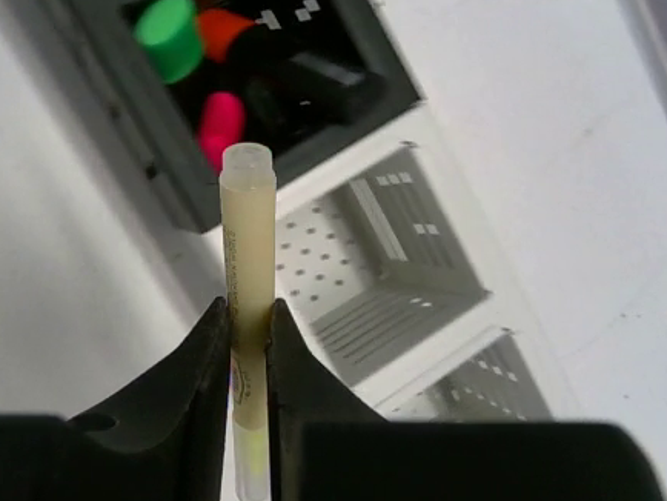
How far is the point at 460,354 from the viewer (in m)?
0.262

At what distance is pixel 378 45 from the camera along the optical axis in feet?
0.798

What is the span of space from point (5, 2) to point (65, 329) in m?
0.183

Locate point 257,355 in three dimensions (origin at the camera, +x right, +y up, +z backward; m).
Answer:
(-0.018, -0.025, -0.140)

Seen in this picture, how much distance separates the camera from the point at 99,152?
329mm

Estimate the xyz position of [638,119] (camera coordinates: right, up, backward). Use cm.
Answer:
(21.9, 9.5, -45.4)

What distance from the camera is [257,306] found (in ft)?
0.439

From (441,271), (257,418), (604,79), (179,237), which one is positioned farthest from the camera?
(604,79)

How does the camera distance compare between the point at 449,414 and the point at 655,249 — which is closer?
the point at 449,414

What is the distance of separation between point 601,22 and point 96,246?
37.6 cm

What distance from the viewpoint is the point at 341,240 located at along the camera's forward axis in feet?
1.185

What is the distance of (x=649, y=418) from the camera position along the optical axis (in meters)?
0.469

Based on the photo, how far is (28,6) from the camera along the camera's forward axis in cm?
31.3

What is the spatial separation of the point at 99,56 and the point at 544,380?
228 millimetres

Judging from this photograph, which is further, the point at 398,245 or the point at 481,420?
the point at 481,420

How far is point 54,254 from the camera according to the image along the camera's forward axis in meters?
0.323

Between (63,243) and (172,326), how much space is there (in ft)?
0.256
